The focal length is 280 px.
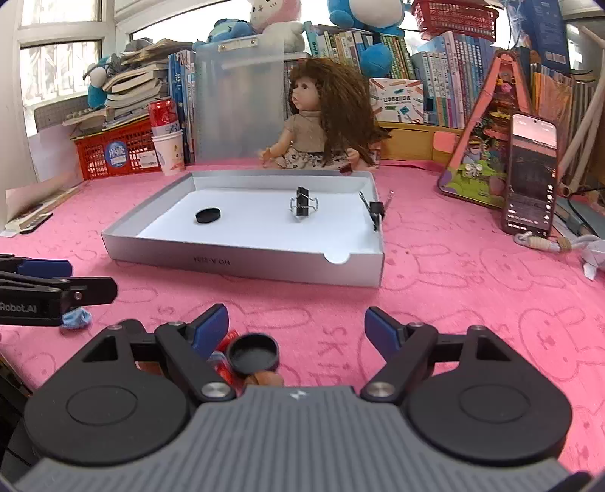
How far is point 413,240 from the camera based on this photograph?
29.9 centimetres

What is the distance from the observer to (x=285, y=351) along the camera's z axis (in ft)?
0.595

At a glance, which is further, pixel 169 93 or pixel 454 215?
pixel 169 93

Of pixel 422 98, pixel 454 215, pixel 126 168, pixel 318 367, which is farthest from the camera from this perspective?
pixel 126 168

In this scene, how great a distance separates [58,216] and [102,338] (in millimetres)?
593

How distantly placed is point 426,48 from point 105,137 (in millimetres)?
896

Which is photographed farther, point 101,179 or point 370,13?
point 101,179

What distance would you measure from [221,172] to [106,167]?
0.519 meters

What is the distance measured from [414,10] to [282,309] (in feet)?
2.444

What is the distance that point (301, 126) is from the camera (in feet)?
1.662

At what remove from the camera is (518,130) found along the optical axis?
271 millimetres

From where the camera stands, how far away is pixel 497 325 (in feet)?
0.580

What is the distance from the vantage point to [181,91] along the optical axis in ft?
1.889

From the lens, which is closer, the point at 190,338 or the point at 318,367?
the point at 190,338

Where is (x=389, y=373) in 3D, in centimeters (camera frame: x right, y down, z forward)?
(2.3, 3.3, 6.3)

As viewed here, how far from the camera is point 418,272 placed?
0.247 metres

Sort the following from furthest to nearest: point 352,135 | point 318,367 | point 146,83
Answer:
point 146,83 > point 352,135 > point 318,367

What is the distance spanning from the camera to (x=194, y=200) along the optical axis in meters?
0.424

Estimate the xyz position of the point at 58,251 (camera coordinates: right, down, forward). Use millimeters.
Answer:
(-364, 17, 310)

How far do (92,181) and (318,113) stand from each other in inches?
27.20

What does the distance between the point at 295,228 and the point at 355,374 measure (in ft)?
0.653

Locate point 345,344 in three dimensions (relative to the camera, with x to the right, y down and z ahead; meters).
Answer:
(0.032, 0.072, 0.184)

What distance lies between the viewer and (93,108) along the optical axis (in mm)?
625
